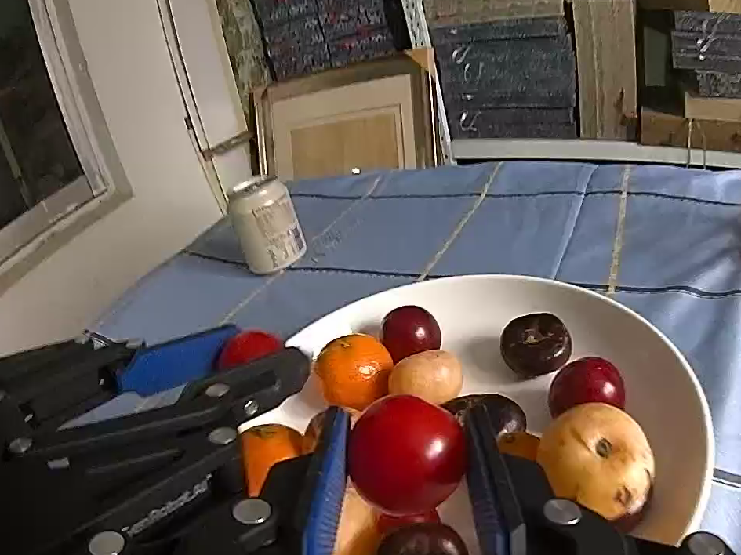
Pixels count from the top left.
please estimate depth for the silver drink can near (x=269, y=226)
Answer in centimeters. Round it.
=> Approximately 45cm
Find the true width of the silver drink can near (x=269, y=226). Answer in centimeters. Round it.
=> Approximately 6cm
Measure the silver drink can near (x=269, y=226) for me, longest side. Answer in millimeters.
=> Approximately 96mm
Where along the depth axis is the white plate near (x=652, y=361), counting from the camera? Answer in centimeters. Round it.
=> Approximately 24cm
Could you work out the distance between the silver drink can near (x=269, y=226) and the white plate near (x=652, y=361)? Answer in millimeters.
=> Approximately 357mm
